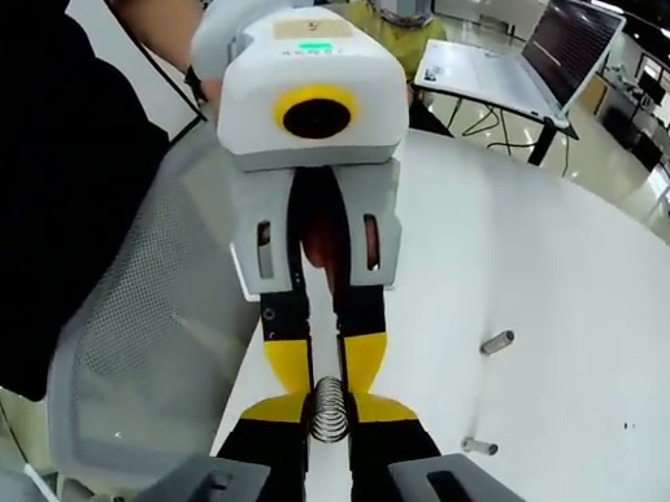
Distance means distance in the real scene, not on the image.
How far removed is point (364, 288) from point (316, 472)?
0.217 metres

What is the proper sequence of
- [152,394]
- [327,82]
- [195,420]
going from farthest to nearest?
[195,420], [152,394], [327,82]

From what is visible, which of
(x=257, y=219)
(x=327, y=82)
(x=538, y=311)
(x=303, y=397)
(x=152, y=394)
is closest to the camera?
(x=327, y=82)

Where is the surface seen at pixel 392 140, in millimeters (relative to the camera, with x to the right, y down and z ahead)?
(24, -46, 105)

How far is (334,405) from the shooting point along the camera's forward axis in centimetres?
10.7

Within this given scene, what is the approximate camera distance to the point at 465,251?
1.110 feet

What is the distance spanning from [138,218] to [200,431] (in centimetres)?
26.0

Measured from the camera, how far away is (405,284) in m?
0.315

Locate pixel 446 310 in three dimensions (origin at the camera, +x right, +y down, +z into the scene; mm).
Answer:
(129, 67, 295)

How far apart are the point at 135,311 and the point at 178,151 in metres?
0.172

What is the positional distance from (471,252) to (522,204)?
167 mm

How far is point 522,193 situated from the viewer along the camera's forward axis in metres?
0.399

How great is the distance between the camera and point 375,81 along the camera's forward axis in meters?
0.073

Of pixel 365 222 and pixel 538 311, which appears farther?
pixel 538 311

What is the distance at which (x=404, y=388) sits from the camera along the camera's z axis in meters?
0.251

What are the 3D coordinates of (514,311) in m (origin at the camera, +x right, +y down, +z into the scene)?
(0.228, 0.071, 0.288)

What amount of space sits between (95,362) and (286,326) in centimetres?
22.7

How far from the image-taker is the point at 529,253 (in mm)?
333

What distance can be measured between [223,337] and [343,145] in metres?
0.322

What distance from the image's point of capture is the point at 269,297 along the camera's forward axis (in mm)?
121

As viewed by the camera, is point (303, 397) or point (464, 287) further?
point (464, 287)

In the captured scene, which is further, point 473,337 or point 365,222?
point 473,337

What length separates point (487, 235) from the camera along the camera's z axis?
351mm
